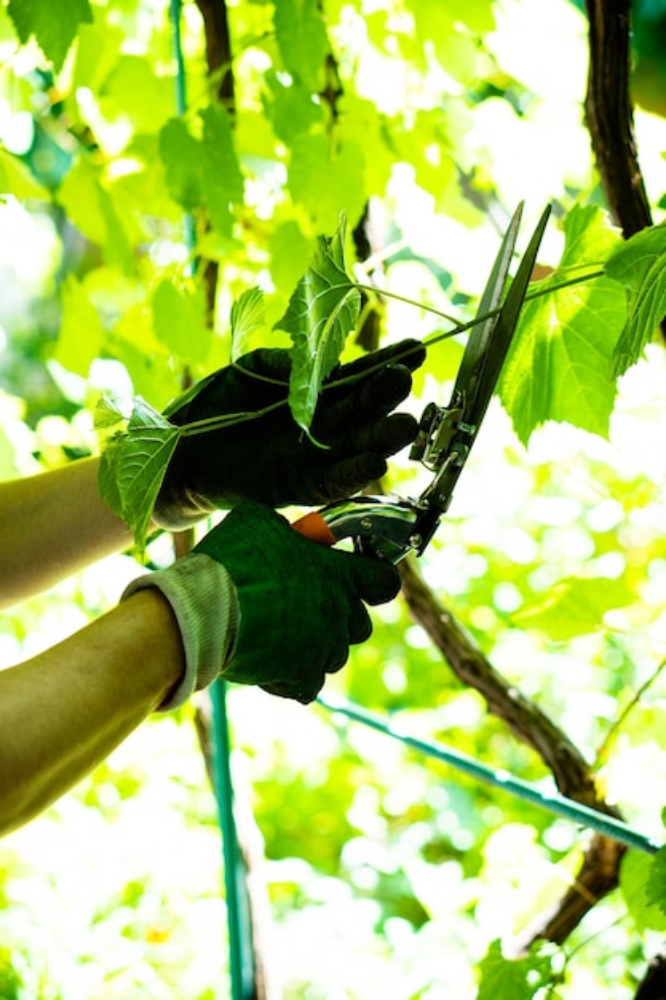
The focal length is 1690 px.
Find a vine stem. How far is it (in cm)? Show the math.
Pixel: (352, 379)
Endpoints: (179, 430), (601, 270)
Span in pixels = sqrt((601 - 179)**2 + (430 - 270)**2) = 451 px
Actual span ~ 31.6 cm
Distance from the camera = focal length * actual span / span in pixels = 1690 * 31.6 / 451 = 118.4 cm
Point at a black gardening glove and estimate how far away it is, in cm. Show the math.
Pixel: (280, 440)
Endpoints: (165, 478), (411, 385)
Span in pixels = sqrt((411 - 165)**2 + (478 - 385)**2) = 263 px
Actual span ~ 18.4 cm
Distance from the camera = focal length * actual span / span in pixels = 1690 * 18.4 / 263 = 118.2 cm
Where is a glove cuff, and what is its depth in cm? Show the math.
Pixel: (197, 619)
Endpoints: (192, 553), (203, 687)
Span in pixels = sqrt((203 - 192)**2 + (687 - 553)**2) = 134 px
Actual span ~ 8.4 cm
Distance from the camera = focal length * actual span / span in pixels = 1690 * 8.4 / 134 = 105.9 cm
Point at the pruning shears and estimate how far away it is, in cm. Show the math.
Pixel: (441, 424)
Endpoints: (368, 555), (550, 206)
Span in pixels = sqrt((550 - 368)**2 + (555 - 206)**2) = 394 px
Actual span ~ 25.6 cm
Distance from the camera = focal length * actual span / span in pixels = 1690 * 25.6 / 394 = 109.8 cm
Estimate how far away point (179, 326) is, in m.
1.493
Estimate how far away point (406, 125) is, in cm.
166.9
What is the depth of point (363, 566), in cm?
113.0
